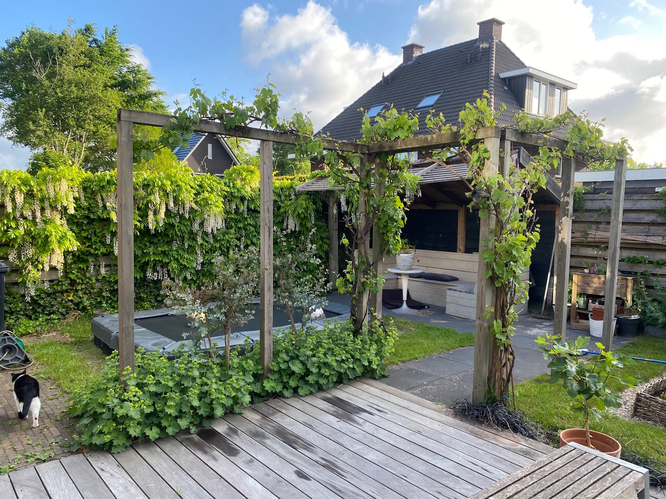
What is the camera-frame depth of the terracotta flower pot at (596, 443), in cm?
275.0
